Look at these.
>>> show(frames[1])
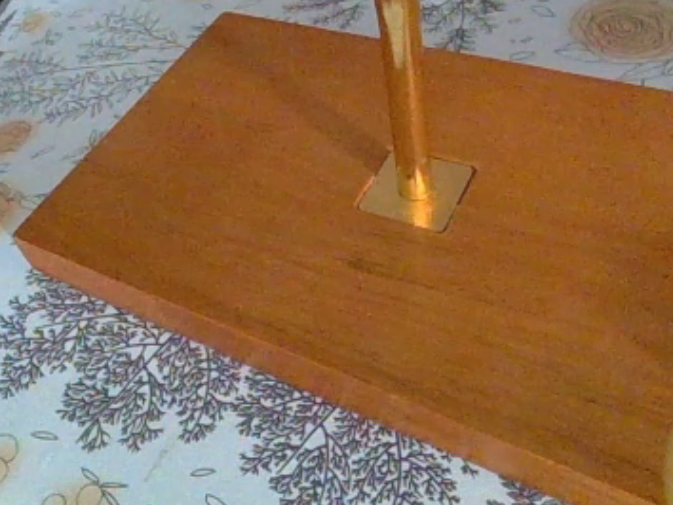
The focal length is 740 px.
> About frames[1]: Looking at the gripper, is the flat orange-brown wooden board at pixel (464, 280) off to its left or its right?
right
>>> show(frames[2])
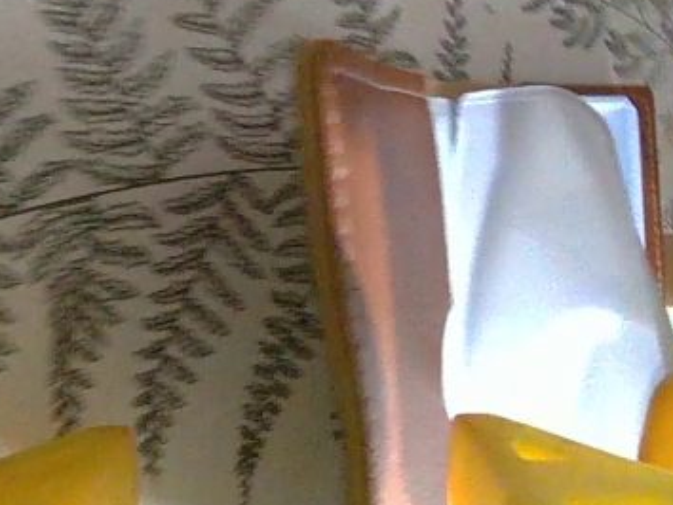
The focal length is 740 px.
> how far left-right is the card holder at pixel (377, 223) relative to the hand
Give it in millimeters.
12 millimetres right
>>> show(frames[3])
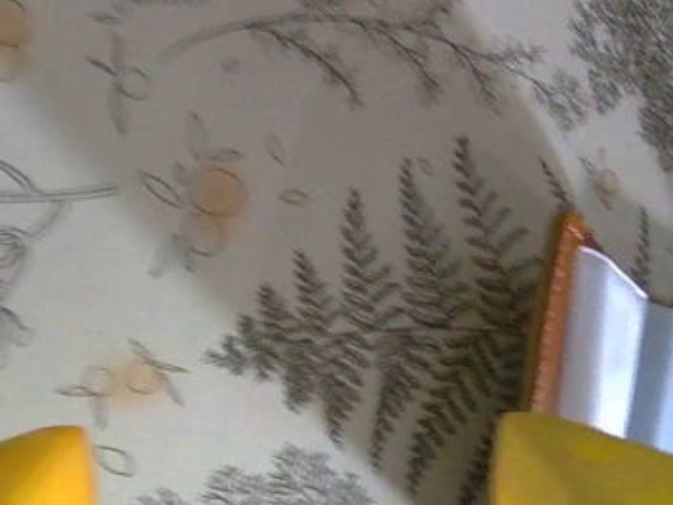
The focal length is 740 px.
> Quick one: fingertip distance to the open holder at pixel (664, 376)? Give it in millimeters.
approx. 163 millimetres
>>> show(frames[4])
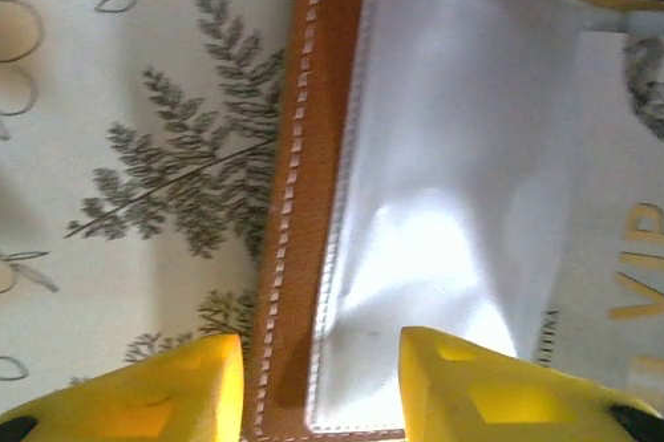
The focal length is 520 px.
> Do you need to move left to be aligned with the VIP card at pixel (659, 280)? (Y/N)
N
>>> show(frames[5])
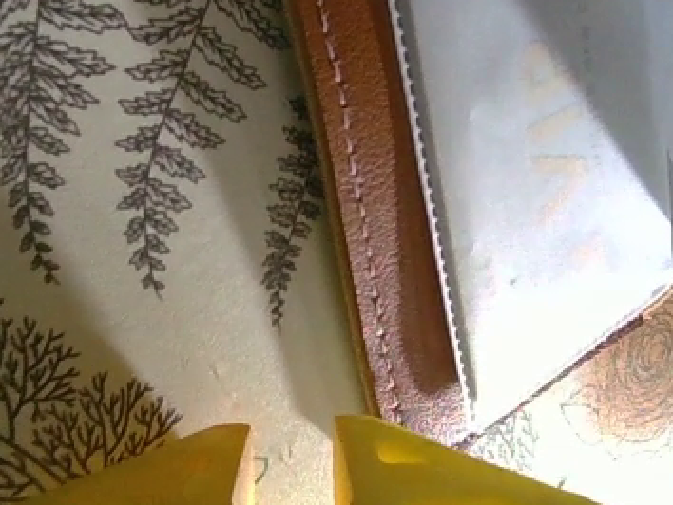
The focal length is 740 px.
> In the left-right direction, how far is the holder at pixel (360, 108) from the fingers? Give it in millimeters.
8 millimetres right
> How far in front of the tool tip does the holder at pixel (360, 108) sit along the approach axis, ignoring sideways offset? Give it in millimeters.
approx. 16 millimetres
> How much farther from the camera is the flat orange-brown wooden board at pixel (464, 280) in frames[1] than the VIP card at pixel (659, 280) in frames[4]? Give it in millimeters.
71 millimetres
